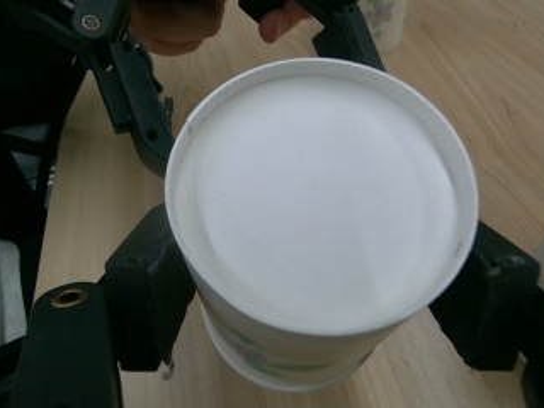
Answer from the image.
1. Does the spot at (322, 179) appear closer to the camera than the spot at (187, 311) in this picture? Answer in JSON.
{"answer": true}
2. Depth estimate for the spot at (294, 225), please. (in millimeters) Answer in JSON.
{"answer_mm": 73}
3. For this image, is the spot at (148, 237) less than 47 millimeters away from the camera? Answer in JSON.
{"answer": false}
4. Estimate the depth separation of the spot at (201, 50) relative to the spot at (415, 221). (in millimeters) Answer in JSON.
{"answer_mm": 305}
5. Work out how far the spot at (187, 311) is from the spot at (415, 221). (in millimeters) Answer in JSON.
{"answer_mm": 174}
